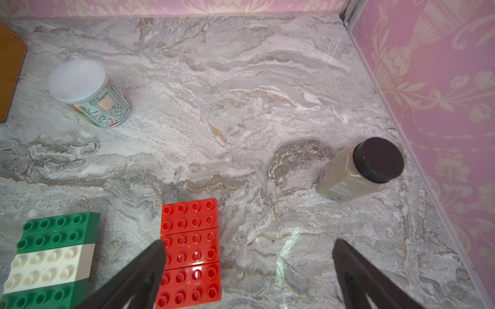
the red slab at pixel (189, 285) camera range:
17.7 centimetres.
lateral correction for the bottle at pixel (356, 174):
Right.
the bottle at pixel (356, 174) z-depth:
17.8 centimetres.
Up or down in image to aim the jaws at the red slab at pixel (189, 285):
Down.
the red slab at pixel (189, 285) lateral offset from the fingertips:
Left 6.0 centimetres.
